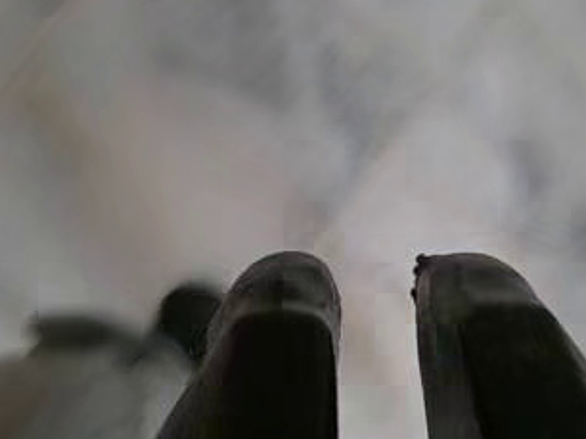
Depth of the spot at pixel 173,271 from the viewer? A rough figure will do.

62 cm

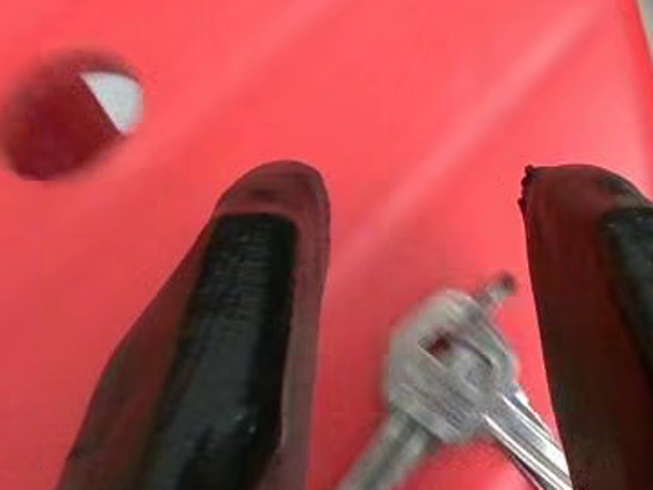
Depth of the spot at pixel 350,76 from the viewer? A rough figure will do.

14 cm

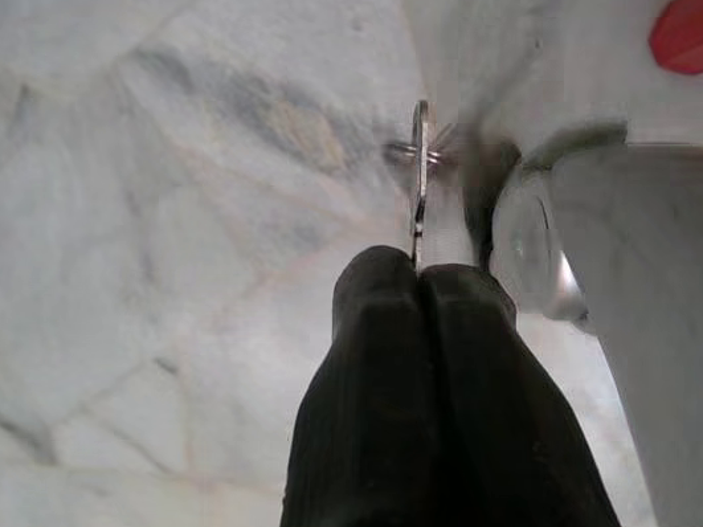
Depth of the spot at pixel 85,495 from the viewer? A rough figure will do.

80 cm

